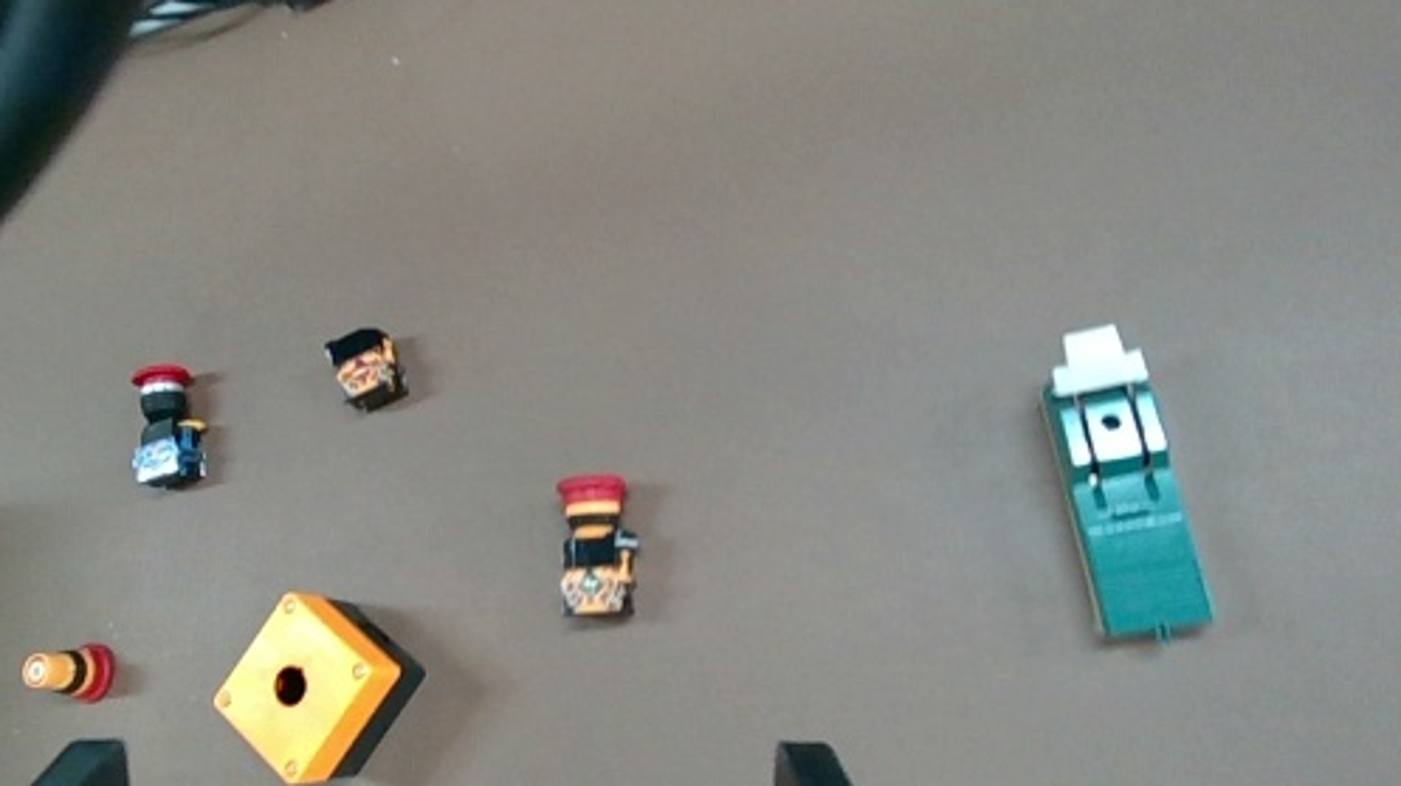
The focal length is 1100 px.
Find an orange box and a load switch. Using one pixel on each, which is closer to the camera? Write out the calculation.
Orange box: pixel (317, 694), depth ≈ 58.7 cm
Load switch: pixel (1126, 511), depth ≈ 49.0 cm
Depths: 49.0 < 58.7
Closer to the camera: load switch
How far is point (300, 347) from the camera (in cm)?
72.9
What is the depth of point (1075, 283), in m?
0.553
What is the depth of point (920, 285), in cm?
58.3
